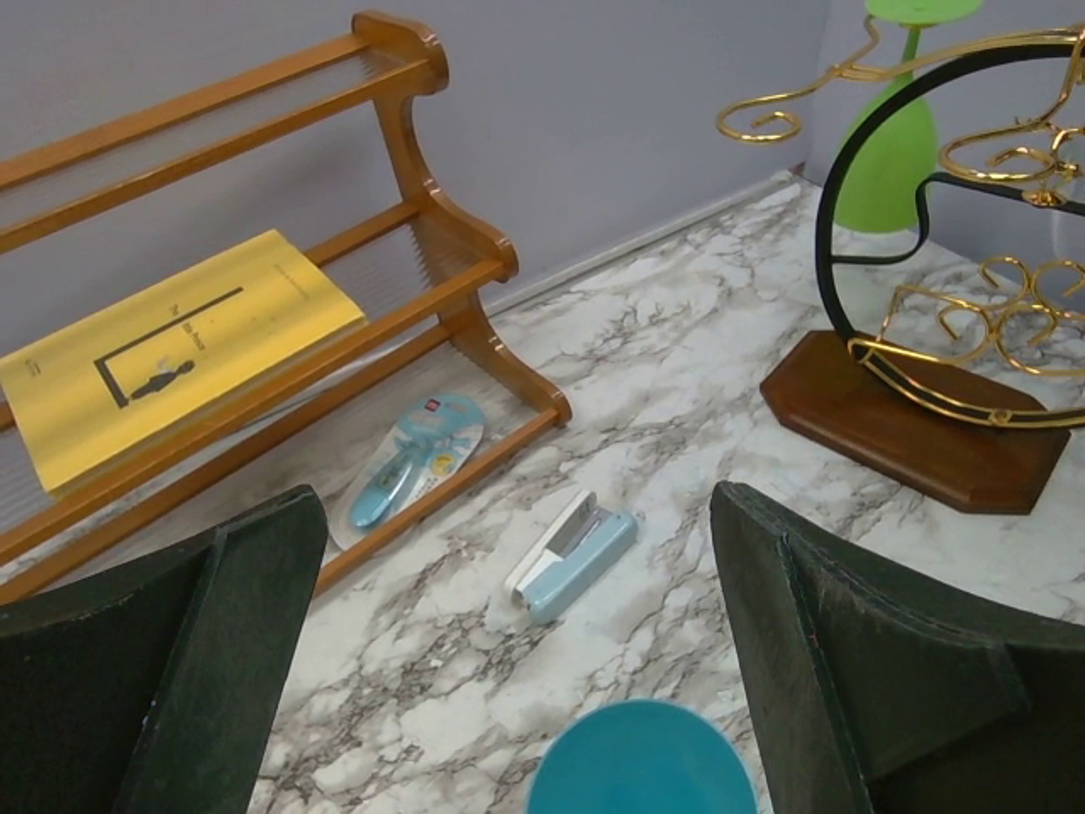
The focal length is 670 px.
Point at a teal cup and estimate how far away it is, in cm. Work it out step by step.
Pixel: (643, 763)
Edge pixels: (543, 756), (740, 756)
Size in the image = 740 - 543 = 197 px
Actual size ~ 7.3 cm
Distance = focal length * actual size / size in the image = 670 * 7.3 / 197 = 24.8 cm
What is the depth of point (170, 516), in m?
0.563
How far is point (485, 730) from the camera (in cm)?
41.8
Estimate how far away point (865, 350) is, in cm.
53.4
